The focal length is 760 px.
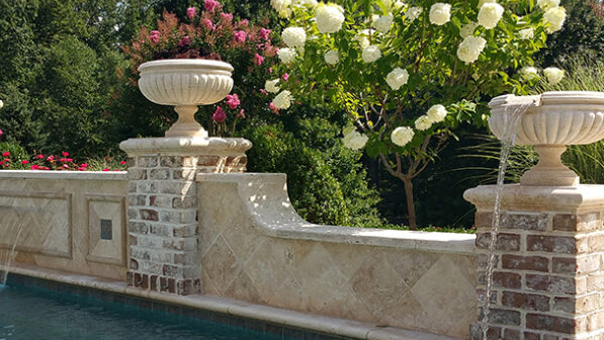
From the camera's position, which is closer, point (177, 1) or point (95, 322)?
point (95, 322)

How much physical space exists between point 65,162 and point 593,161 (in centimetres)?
842

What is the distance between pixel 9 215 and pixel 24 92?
1903cm

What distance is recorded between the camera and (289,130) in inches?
604

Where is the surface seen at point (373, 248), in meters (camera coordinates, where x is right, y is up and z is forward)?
(0.52, -0.58, 5.66)

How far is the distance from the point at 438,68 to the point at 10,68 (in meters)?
24.8

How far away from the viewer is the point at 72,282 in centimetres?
765

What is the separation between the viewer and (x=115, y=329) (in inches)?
247

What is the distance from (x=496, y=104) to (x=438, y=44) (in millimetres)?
1146

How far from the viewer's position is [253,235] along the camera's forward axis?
6.44 m

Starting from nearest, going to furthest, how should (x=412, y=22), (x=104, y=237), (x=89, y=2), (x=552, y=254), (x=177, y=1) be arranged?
1. (x=552, y=254)
2. (x=412, y=22)
3. (x=104, y=237)
4. (x=177, y=1)
5. (x=89, y=2)

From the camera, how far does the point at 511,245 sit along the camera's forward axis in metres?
4.85

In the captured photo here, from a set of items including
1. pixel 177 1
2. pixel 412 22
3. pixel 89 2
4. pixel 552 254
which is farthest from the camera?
pixel 89 2

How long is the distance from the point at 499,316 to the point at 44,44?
96.3ft

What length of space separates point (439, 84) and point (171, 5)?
54.8 feet

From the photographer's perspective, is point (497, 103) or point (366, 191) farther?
point (366, 191)

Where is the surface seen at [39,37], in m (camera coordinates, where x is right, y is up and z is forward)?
(-10.94, 5.54, 31.01)

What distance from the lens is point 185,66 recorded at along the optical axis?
6640mm

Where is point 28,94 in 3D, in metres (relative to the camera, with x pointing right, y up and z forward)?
(-10.09, 2.81, 27.32)

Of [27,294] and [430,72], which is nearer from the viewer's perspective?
[430,72]

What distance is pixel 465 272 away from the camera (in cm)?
522

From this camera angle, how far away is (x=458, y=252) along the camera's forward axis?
5201mm

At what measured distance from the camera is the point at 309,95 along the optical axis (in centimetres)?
669
